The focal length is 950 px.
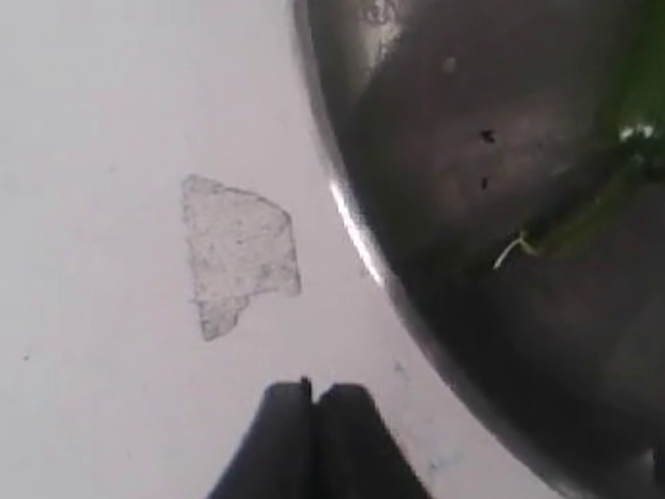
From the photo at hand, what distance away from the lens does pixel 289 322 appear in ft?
0.607

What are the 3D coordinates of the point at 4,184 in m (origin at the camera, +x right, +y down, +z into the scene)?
(-0.063, -0.012, 0.181)

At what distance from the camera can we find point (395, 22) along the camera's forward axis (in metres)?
0.191

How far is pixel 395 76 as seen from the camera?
0.189 meters

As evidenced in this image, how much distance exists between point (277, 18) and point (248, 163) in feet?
0.102

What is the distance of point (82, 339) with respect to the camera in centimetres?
18.1

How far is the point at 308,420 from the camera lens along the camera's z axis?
10.4 centimetres

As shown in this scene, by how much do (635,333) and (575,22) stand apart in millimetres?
64

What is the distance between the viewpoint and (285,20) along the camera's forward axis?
190 millimetres

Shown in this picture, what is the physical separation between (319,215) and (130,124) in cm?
4.2

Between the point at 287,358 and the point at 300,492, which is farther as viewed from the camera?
the point at 287,358

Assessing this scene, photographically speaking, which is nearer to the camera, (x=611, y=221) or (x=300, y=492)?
(x=300, y=492)

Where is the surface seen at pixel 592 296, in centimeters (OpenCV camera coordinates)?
(5.1, 0.9, 19.1)

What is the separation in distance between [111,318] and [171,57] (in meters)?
0.053

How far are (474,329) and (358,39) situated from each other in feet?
0.201

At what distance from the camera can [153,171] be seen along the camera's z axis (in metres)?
0.185

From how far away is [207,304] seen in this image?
0.184 metres

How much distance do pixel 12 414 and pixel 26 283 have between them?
0.024m

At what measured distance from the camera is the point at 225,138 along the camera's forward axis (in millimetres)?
188

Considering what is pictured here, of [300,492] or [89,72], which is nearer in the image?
[300,492]

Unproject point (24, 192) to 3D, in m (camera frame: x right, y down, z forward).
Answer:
(-0.059, -0.011, 0.181)
